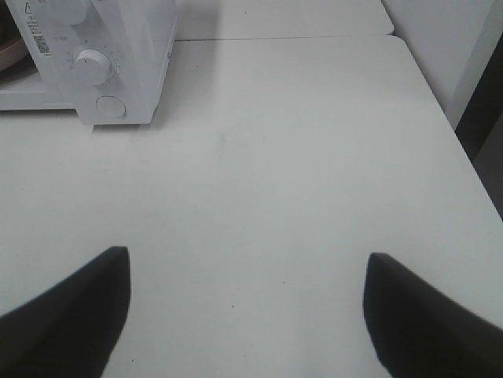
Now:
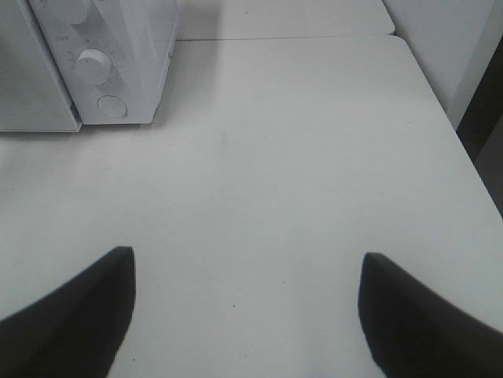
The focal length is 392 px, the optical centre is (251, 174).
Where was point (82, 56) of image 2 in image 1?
[80, 56]
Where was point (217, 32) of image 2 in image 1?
[216, 32]
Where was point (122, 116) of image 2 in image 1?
[121, 117]
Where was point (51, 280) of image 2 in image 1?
[50, 281]
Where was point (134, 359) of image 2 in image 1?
[132, 359]
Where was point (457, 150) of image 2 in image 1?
[456, 150]
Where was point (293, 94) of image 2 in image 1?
[292, 94]
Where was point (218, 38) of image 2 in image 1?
[218, 38]
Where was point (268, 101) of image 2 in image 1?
[267, 101]
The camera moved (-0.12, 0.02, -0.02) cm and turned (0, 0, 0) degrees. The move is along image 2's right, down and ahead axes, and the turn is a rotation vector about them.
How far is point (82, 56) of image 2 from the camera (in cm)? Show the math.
In image 1: (80, 56)
Lens distortion: small
With the camera's turn undone = (80, 56) rotated by (0, 0, 0) degrees = (80, 56)
Shift in x = 80 − 82 = -2 px, too small to triangulate
Estimated depth ≈ 44.0 cm
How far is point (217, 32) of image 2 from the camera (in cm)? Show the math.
In image 1: (216, 32)
Lens distortion: small
With the camera's turn undone = (216, 32) rotated by (0, 0, 0) degrees = (216, 32)
Shift in x = 216 − 217 = -1 px, too small to triangulate
Estimated depth ≈ 70.7 cm
